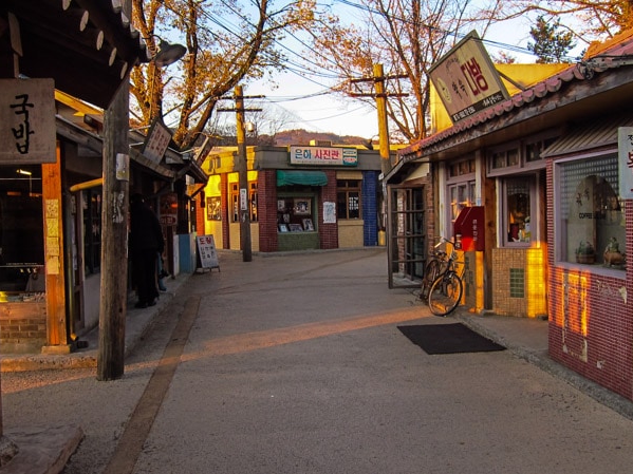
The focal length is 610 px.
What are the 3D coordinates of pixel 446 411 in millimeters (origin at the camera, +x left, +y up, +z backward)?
(-1154, -1549, -5413)

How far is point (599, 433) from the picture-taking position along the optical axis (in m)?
4.78

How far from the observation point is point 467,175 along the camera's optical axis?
10372 millimetres

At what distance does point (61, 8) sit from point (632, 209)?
4601mm

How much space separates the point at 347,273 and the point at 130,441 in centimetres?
1246

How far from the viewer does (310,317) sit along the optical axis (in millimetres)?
10313

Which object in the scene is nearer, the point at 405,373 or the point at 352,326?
the point at 405,373

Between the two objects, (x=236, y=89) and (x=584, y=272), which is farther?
(x=236, y=89)

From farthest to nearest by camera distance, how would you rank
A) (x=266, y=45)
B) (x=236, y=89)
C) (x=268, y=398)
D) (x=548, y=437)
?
(x=236, y=89)
(x=266, y=45)
(x=268, y=398)
(x=548, y=437)

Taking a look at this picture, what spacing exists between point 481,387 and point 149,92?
14.1 metres

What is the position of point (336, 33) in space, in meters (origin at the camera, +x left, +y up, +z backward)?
(-0.66, 6.69, -20.00)

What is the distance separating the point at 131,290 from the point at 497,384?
8452 millimetres

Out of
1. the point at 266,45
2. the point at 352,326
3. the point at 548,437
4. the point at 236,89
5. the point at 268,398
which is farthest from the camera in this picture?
the point at 236,89

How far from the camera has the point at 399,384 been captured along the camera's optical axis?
6250 mm

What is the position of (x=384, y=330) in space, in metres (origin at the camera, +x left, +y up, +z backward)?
(-1.00, -1.39, -9.00)

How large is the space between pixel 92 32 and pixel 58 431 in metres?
3.04

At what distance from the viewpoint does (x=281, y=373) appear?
6.83 metres

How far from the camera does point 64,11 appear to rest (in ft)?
11.8

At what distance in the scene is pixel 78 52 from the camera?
4.47 metres

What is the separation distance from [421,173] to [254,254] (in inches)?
525

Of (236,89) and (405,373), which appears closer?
(405,373)

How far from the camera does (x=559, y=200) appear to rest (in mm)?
6543

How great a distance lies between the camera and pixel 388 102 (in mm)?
27674
